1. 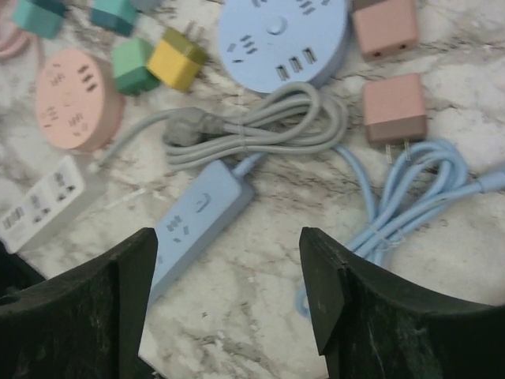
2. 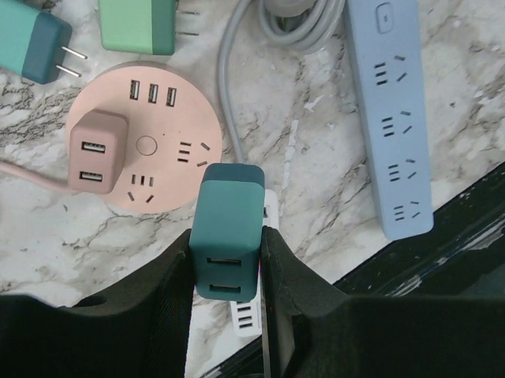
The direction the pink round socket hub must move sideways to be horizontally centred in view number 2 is right.
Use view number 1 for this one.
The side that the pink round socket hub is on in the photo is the left.
